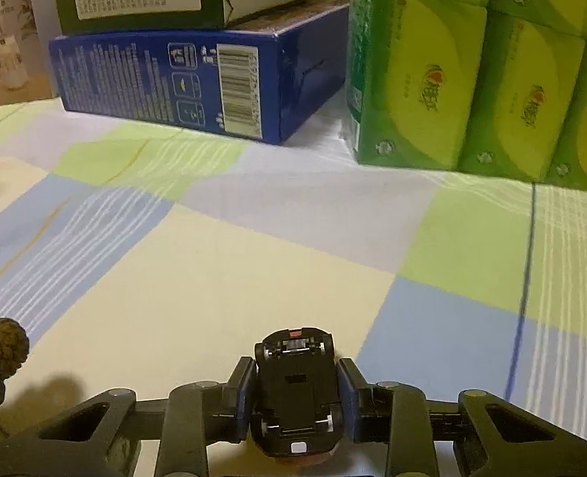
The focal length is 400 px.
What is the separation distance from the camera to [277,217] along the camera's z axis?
0.244m

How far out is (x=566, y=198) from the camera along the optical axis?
0.273m

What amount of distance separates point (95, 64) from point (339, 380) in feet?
1.185

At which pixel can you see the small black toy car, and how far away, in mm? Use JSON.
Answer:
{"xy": [295, 383], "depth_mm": 119}

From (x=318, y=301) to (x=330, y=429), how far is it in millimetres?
90

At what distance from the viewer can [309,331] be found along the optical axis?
0.132 meters

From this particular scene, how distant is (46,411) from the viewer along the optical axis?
0.481 ft

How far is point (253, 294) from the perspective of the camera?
201 millimetres

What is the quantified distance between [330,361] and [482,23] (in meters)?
0.231

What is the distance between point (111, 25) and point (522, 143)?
1.172 feet

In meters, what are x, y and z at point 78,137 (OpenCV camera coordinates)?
(-0.206, -0.101, 0.334)

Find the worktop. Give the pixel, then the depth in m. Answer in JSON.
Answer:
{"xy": [202, 245], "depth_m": 0.226}

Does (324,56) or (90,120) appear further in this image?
(90,120)

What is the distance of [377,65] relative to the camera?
0.242 meters

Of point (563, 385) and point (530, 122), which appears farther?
point (530, 122)

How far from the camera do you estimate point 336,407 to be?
11.5 cm

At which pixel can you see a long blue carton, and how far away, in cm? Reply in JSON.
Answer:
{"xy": [190, 64], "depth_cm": 28.6}

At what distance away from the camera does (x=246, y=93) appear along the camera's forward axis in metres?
0.285

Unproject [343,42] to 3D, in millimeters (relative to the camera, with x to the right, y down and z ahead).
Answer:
(49, -197, 361)
